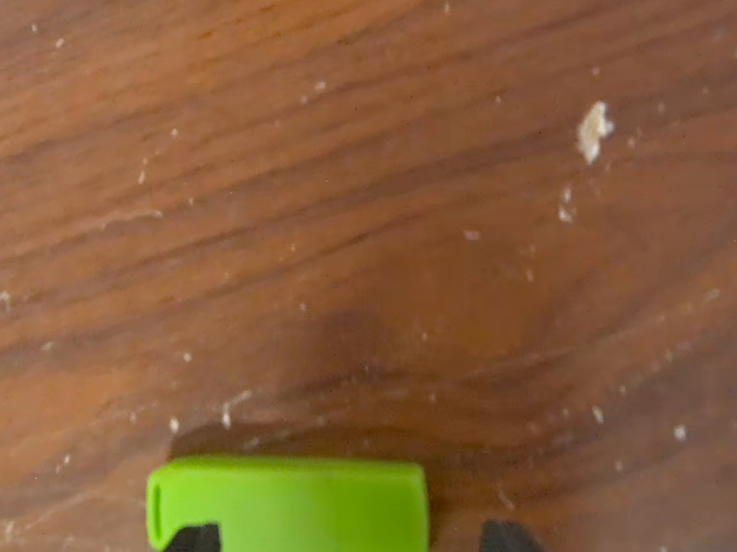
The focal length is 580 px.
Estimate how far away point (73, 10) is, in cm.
15.0
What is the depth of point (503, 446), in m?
0.116
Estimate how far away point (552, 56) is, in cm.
12.0
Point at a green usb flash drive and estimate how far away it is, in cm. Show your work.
Location: (318, 516)
Endpoints: (148, 509), (428, 522)
Apparent size = sqrt((428 - 148)^2 + (522 - 509)^2) = 280 px
Actual size ≈ 5.9 cm
Distance = focal length * actual size / apparent size = 580 * 5.9 / 280 = 12.2 cm
